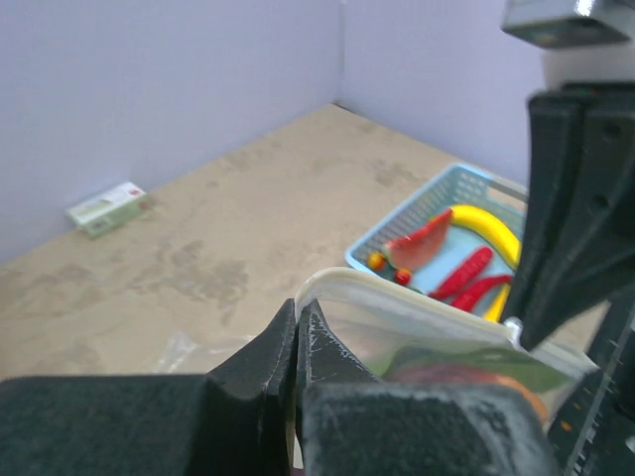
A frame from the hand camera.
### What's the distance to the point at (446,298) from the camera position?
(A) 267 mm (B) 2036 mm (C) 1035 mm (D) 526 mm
D

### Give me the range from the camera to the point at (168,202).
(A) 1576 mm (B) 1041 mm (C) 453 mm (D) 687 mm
D

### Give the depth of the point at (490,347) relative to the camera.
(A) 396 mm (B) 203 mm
B

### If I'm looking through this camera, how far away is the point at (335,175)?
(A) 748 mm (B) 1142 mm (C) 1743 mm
A

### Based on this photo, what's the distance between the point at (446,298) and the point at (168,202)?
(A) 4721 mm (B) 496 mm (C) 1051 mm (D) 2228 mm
B

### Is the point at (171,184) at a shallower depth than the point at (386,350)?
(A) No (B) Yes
A

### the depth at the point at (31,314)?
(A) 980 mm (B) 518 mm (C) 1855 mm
B

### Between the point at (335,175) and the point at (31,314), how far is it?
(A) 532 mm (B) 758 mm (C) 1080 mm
A

